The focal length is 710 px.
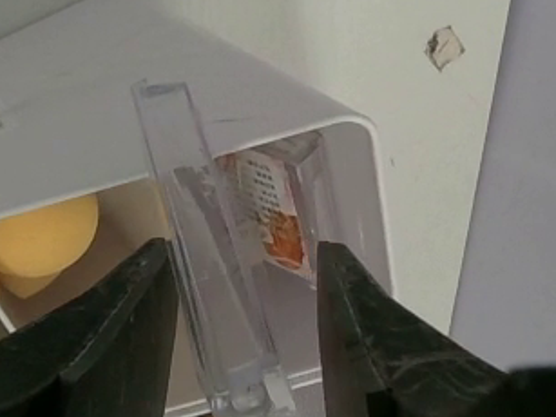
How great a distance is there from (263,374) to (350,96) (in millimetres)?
228

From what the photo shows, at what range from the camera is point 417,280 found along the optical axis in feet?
1.614

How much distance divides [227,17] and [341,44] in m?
0.069

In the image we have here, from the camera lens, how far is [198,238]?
0.164 metres

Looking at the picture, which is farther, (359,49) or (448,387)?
(359,49)

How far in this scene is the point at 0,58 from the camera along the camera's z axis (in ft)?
0.763

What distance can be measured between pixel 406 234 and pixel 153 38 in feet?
0.901

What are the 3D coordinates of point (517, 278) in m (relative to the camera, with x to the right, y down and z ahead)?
(0.161, 0.047, 0.482)

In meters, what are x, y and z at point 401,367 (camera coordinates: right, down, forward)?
(0.014, 0.018, 0.082)

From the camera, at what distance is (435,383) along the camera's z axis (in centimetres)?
7.5

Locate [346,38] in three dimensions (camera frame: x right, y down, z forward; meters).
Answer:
(0.033, -0.082, 0.343)

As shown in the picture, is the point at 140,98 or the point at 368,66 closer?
the point at 140,98

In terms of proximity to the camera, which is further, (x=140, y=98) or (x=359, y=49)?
(x=359, y=49)

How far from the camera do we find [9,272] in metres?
0.205

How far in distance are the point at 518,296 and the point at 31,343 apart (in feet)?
1.456

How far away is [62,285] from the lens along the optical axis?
0.901 feet

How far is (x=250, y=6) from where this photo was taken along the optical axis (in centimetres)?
30.0

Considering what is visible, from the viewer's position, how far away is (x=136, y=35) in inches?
8.87

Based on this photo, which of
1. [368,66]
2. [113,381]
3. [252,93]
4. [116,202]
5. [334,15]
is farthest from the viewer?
[368,66]

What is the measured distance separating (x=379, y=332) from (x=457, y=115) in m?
0.353

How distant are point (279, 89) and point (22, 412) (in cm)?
13.4

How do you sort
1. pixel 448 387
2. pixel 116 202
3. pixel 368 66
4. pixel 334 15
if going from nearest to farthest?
pixel 448 387, pixel 116 202, pixel 334 15, pixel 368 66

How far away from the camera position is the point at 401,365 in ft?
0.271
